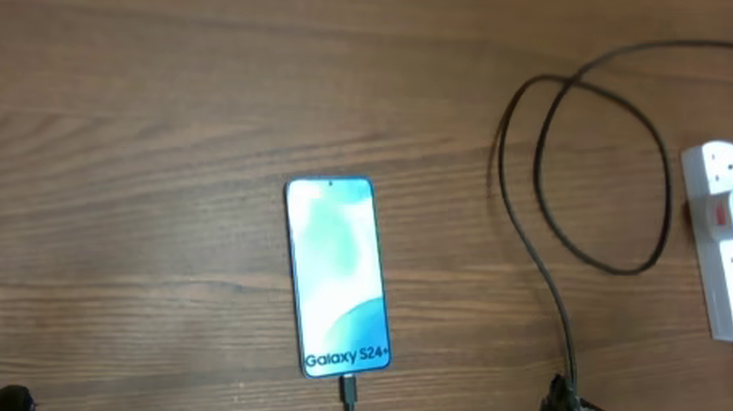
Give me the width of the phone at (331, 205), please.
About 2.9 inches, judging by the image.
